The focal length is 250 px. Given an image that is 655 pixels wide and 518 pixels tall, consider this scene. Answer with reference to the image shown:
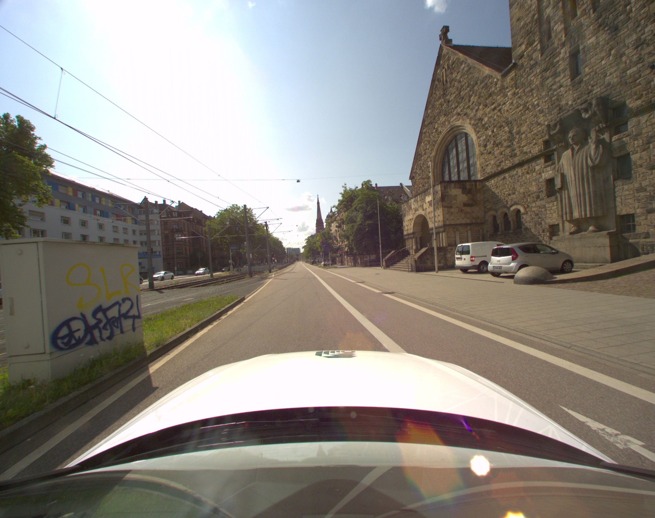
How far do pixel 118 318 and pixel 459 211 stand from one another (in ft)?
68.7

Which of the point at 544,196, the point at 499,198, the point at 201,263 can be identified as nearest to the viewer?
the point at 544,196

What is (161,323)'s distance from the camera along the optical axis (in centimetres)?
588

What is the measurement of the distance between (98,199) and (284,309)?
67.4 m

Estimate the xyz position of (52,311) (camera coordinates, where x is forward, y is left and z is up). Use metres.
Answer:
(3.07, 3.51, -0.67)

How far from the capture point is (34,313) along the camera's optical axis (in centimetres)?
305

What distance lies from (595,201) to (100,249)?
18.7 meters

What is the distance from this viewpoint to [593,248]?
39.6ft

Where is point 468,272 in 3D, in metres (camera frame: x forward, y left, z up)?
(15.56, -8.63, -0.91)

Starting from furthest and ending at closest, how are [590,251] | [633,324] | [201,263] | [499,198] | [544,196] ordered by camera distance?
1. [201,263]
2. [499,198]
3. [544,196]
4. [590,251]
5. [633,324]

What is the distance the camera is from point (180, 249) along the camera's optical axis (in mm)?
67063

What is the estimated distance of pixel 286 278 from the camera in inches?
837

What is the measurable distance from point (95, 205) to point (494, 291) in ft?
231

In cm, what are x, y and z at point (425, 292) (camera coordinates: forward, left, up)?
(978, -375, -137)

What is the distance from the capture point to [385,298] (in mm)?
9311

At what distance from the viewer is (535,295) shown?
751cm

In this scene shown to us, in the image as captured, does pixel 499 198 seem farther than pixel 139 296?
Yes

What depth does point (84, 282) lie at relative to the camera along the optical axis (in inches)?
138

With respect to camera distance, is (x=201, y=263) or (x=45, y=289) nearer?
(x=45, y=289)

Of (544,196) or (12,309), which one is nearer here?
(12,309)

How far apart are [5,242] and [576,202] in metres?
19.4

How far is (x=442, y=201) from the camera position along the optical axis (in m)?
19.1

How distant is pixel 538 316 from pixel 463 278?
7.91 metres
